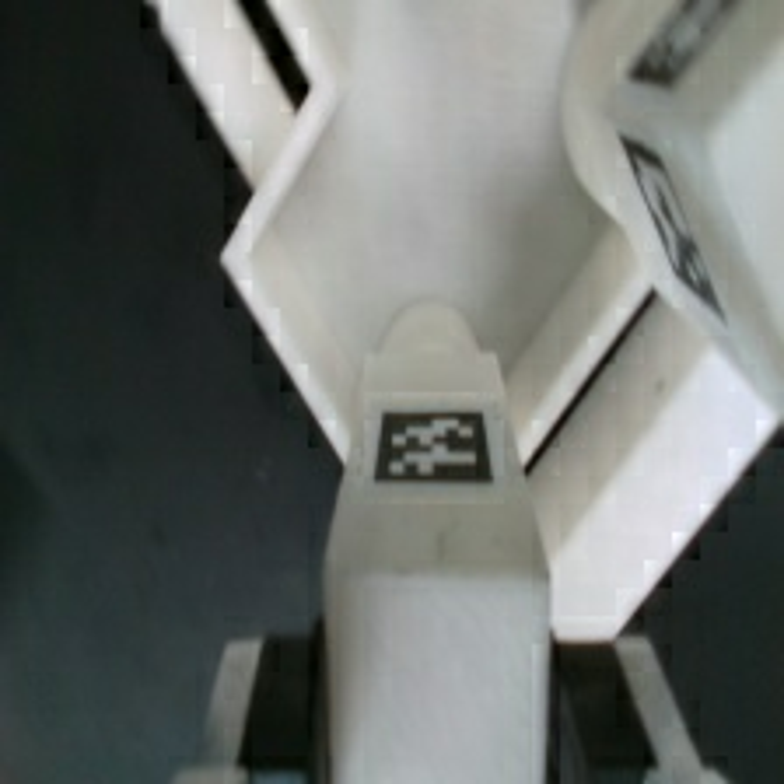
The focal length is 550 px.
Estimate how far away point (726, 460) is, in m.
0.131
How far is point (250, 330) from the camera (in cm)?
16.0
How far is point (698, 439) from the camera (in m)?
0.131
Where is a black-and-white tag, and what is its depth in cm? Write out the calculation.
Position in the image: (411, 446)
Opposite edges: (379, 448), (484, 448)
Size in pixels = 484 − 379 = 105 px
Real size ≈ 1.7 cm
Distance = focal length × real size / size in pixels = 550 × 1.7 / 105 = 8.9 cm
